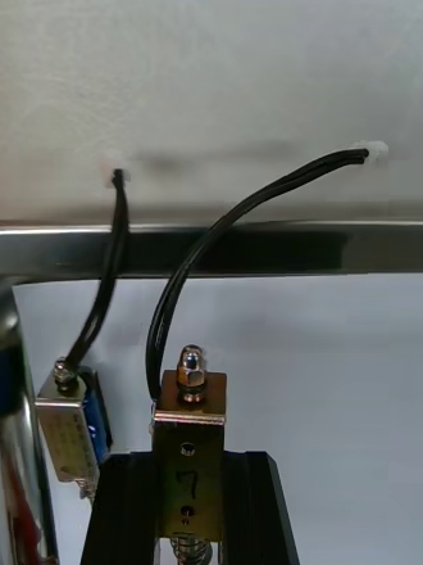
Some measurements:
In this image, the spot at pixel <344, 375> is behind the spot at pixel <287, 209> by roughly 2.1 centimetres.
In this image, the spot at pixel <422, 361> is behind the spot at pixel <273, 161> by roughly 2.7 centimetres.
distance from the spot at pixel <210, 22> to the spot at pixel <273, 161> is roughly 3.7 centimetres
